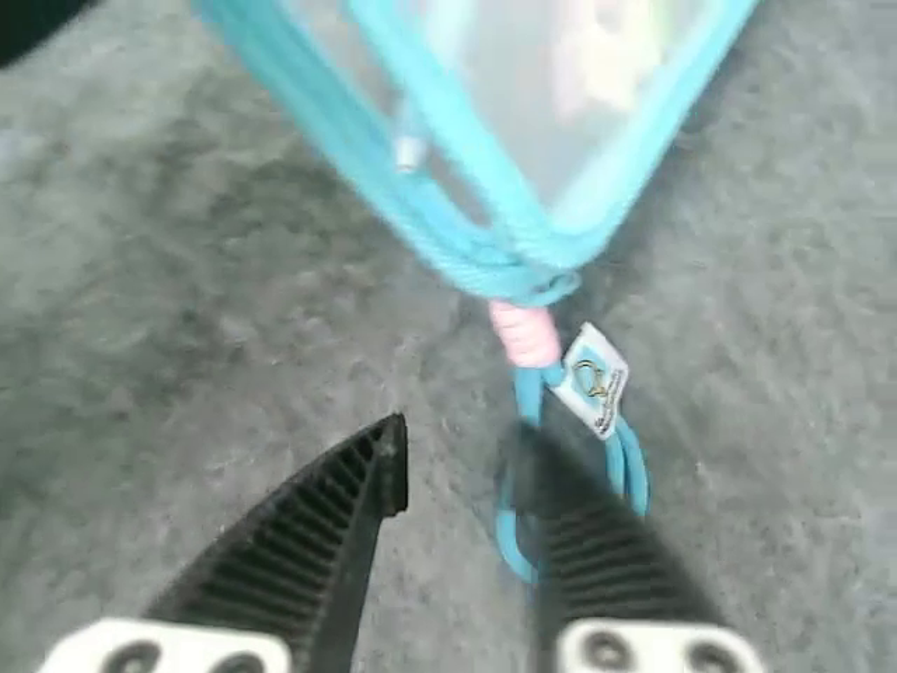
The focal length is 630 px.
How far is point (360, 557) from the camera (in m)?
0.10
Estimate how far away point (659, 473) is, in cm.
21.7
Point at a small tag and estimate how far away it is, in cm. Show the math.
Position in the image: (596, 370)
Opposite edges: (569, 408), (620, 355)
Size in the image = sqrt((620 - 569)**2 + (408 - 355)**2) = 74 px
Actual size ~ 2.5 cm
Distance = focal length * actual size / size in the image = 630 * 2.5 / 74 = 21.3 cm
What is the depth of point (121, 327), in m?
0.19
